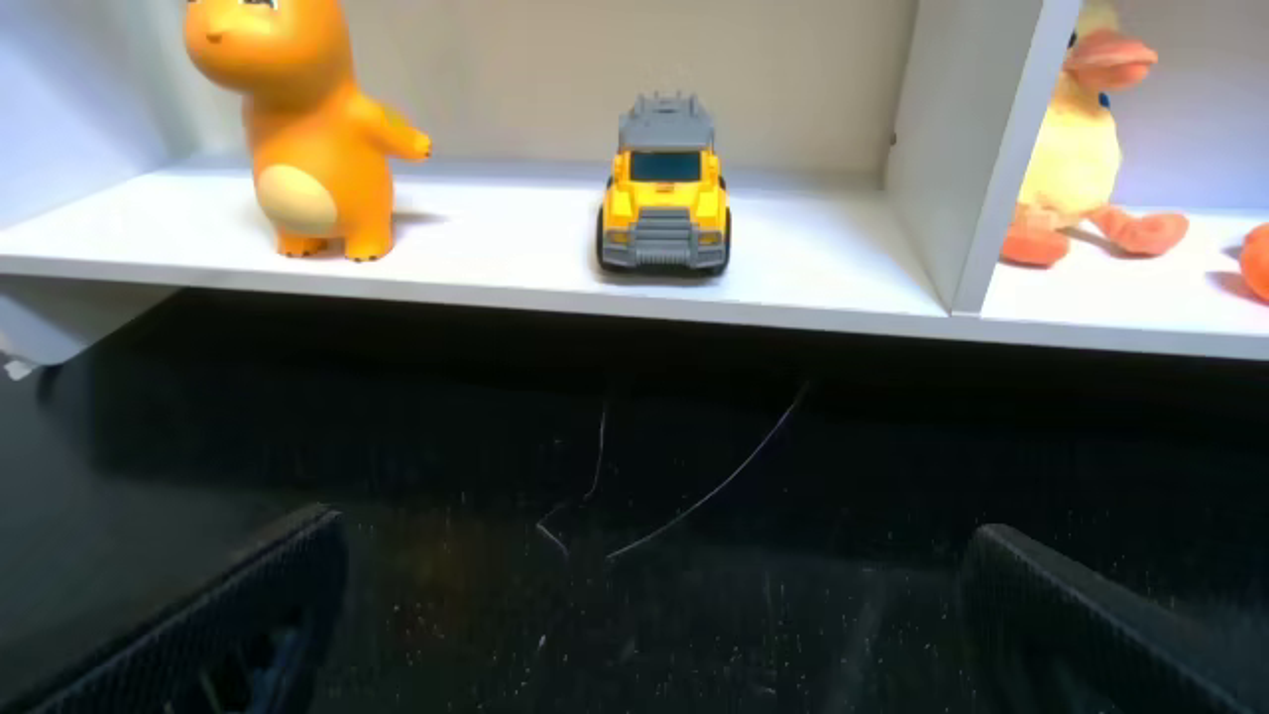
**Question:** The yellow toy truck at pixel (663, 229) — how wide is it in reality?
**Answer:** 5.2cm

